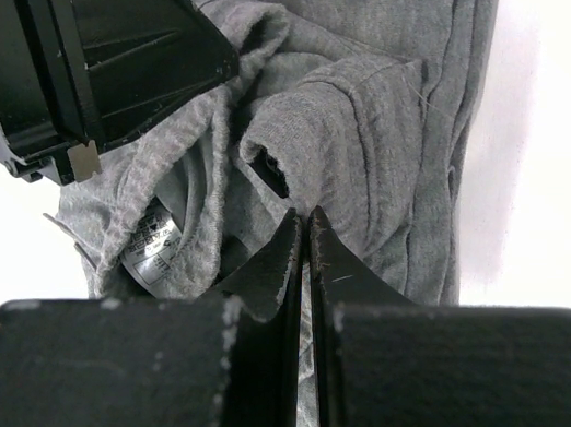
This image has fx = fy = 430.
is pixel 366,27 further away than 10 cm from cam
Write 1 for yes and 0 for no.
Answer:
1
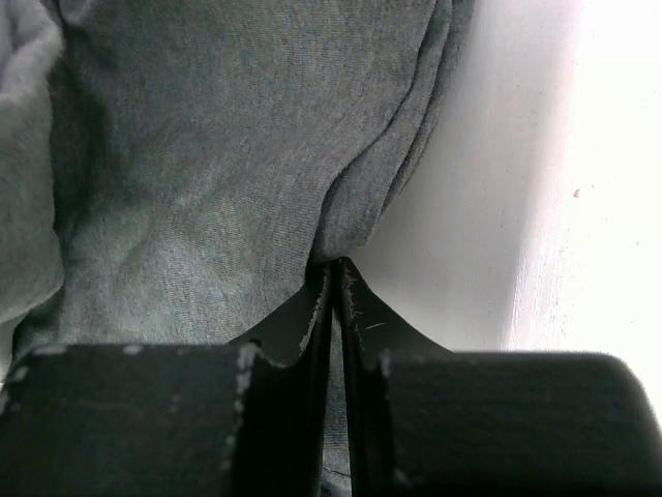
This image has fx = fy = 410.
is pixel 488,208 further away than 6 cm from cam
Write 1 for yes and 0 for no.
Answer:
1
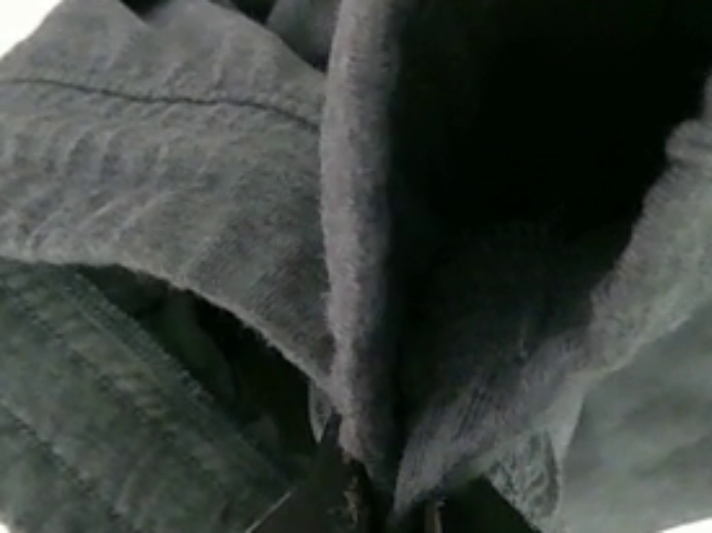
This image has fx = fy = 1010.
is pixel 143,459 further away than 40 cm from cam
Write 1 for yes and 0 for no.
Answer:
0
